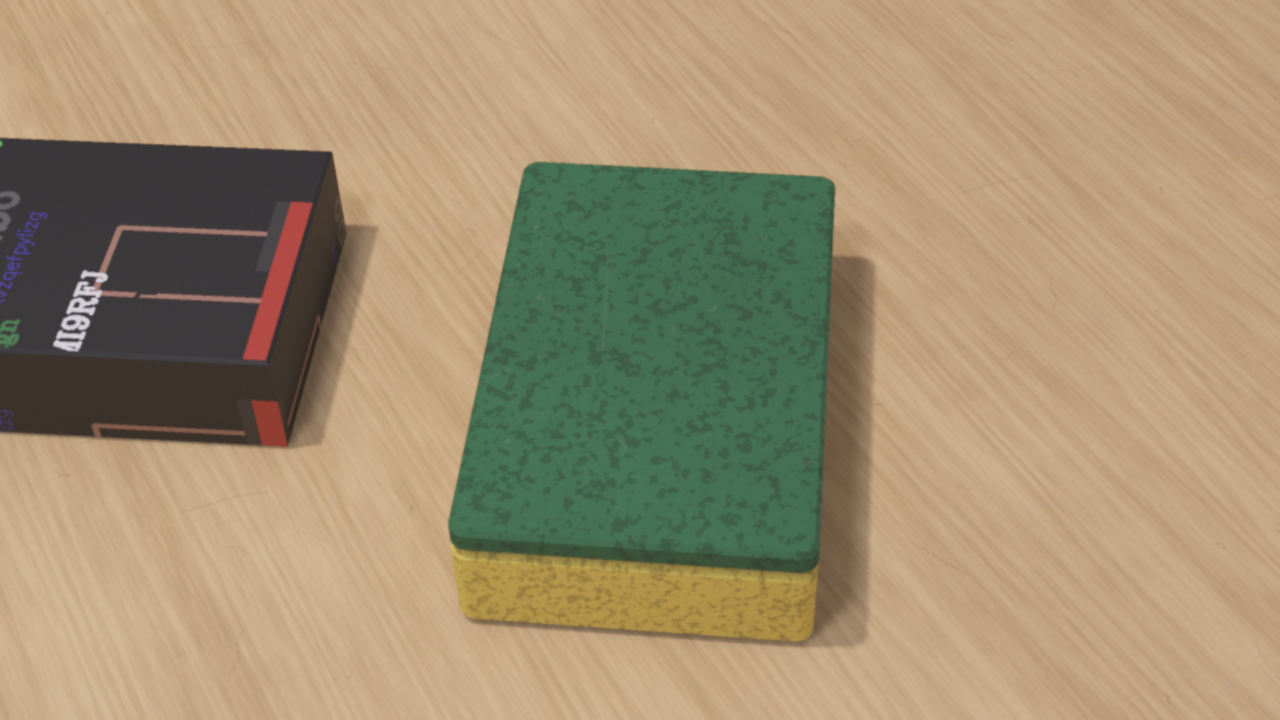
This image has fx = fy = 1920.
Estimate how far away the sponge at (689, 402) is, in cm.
38.5
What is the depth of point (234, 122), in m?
0.489
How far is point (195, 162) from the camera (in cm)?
43.7
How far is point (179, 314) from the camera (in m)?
0.403
